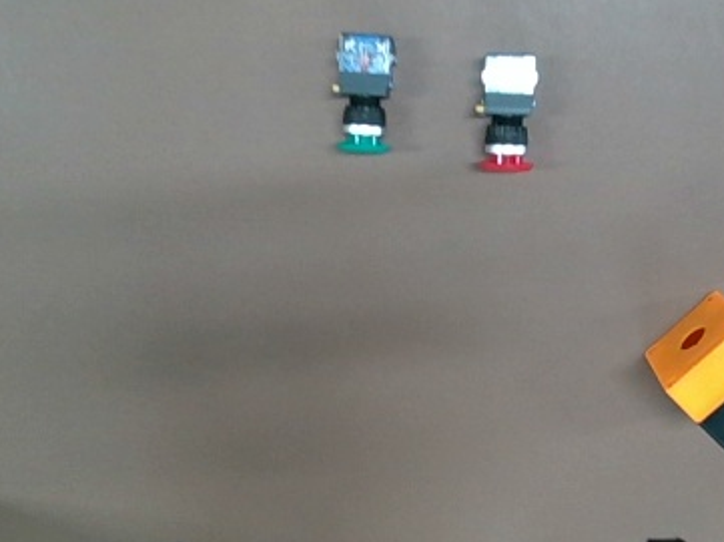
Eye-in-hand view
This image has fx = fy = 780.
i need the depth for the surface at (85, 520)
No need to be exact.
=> 66 centimeters
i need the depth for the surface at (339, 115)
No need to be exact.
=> 55 centimeters
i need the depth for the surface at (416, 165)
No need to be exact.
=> 55 centimeters
